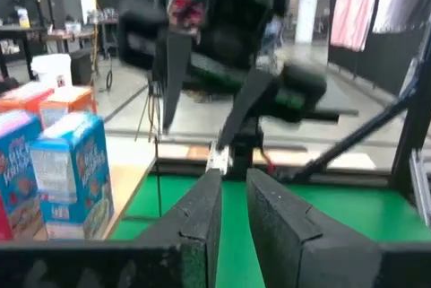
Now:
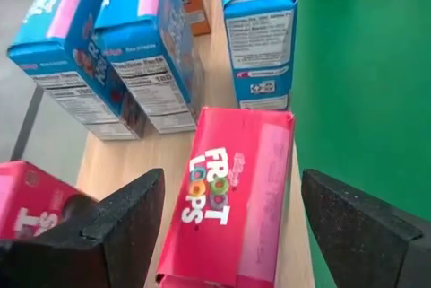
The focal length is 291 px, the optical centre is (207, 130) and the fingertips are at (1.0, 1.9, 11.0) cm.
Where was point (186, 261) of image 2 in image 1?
out of view
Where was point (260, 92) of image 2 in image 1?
[59, 218]
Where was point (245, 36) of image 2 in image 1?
[43, 164]
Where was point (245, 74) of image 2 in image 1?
[46, 197]
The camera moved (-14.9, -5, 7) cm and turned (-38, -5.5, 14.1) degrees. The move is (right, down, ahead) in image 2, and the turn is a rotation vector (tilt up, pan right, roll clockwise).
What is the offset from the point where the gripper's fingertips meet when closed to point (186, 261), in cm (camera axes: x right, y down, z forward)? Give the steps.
Match in image 1: out of view, so can't triangulate
Estimated depth ≈ 9.3 cm
Right of the camera = (x - centre x) × depth / focal length = (186 - 207) × 9.3 / 291 = -0.7 cm
Down from the camera = (y - centre y) × depth / focal length = (261 - 130) × 9.3 / 291 = 4.2 cm
From the fingertips = (right, down, depth) - fingertips = (-0.7, 4.2, 9.3) - (1.0, 1.9, 11.0) = (-1.7, 2.3, -1.7) cm
Between the fingers? maybe
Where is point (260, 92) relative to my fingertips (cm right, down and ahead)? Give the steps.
Match in image 1: (59, 218)
Lens distortion: small
Corrected for the turn = (59, 218) rotated by (38, 5.5, -14.1) degrees = (95, 49)
Parallax in x = 95 - 260 = -165 px
Pixels from centre = 95 - 207 = -112 px
Depth = (focal length × move right - pixels from centre × move ahead) / parallax = (291 × (-14.9) - (-112) × 7) / (-165) = (-4335.9 - (-784)) / (-165) = -3551.9 / (-165) = 21.5 cm
Right of the camera = (x - centre x) × depth / focal length = (260 - 207) × 21.5 / 291 = 3.9 cm
Down from the camera = (y - centre y) × depth / focal length = (92 - 130) × 21.5 / 291 = -2.8 cm
From the fingertips = (right, down, depth) - fingertips = (3.9, -2.8, 21.5) - (1.0, 1.9, 11.0) = (2.9, -4.7, 10.5) cm
Between the fingers? no
